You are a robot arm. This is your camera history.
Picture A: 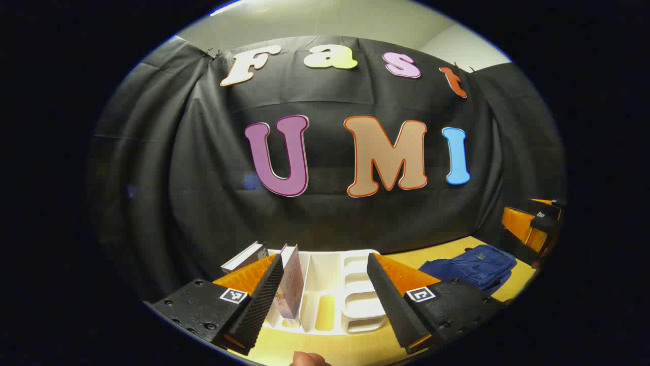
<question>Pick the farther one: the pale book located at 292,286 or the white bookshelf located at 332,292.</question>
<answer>the white bookshelf</answer>
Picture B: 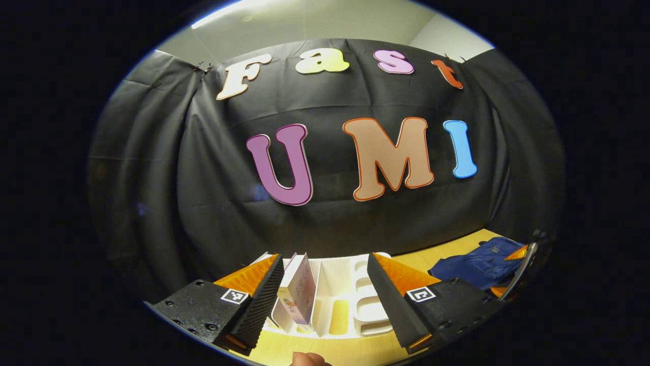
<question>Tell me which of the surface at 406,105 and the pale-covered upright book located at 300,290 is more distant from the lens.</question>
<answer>the surface at 406,105</answer>
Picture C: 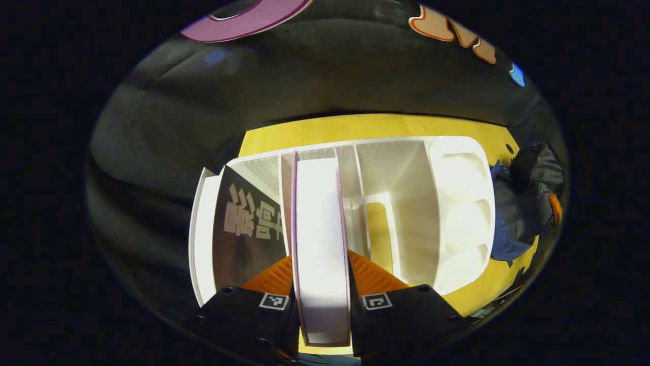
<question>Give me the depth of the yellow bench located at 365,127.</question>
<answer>40.9 cm</answer>
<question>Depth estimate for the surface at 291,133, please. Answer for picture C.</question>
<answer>42.3 cm</answer>
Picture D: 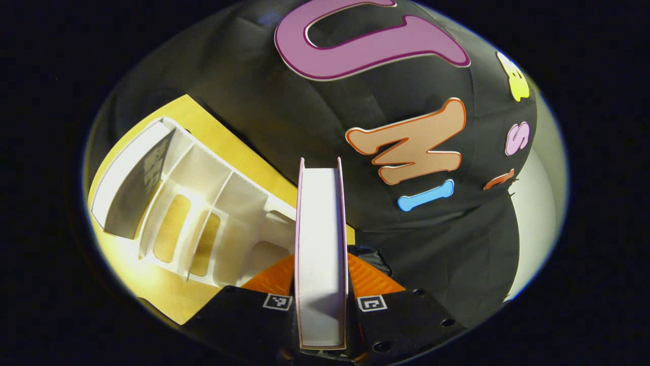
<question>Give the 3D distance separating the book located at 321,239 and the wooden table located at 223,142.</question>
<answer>49.8 cm</answer>
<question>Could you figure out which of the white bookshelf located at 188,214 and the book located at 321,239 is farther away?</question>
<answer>the white bookshelf</answer>
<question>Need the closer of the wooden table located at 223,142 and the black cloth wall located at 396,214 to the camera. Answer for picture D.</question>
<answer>the wooden table</answer>
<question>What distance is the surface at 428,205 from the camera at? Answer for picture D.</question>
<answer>69.6 cm</answer>
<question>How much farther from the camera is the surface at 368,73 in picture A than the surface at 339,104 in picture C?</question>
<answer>18.0 cm</answer>
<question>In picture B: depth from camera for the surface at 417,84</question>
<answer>52.4 cm</answer>
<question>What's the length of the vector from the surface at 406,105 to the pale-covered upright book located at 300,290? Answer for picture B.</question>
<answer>76.9 cm</answer>
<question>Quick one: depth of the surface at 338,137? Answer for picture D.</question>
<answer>39.8 cm</answer>
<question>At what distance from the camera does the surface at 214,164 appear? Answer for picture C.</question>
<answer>42.3 cm</answer>
